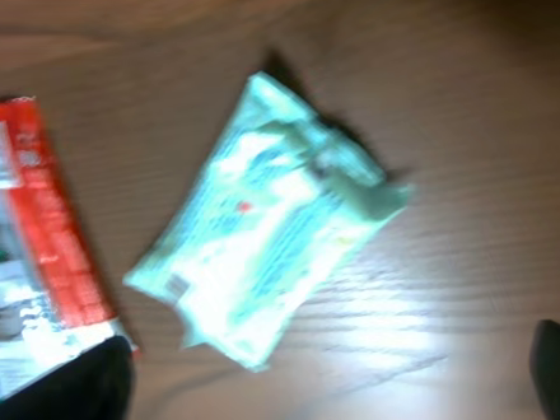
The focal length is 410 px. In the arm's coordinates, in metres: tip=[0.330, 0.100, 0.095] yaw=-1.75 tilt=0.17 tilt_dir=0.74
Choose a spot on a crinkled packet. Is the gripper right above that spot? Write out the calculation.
Crinkled packet: at (293, 200)
Spot straight below the gripper: (353, 219)
Gap right in the image ≈ -0.028 m
Gap up in the image ≈ 0.007 m
Image right, in the arm's axes = (cos(yaw), sin(yaw)) = (cos(-1.75), sin(-1.75)) = (-0.178, -0.984)
Image up, in the arm's axes = (-sin(yaw), cos(yaw)) = (0.984, -0.178)
Move = gap right * image right + gap up * image up = -0.028 * (-0.178, -0.984) + 0.007 * (0.984, -0.178) = (0.012, 0.026) m
Target = tip + move = (0.330, 0.100) + (0.012, 0.026) = (0.342, 0.126) m
Distance to move = sqrt(0.012^2 + 0.026^2) = 0.029 m
Lined up (within 0.02 m)? 0.029 >= 0.02, so no
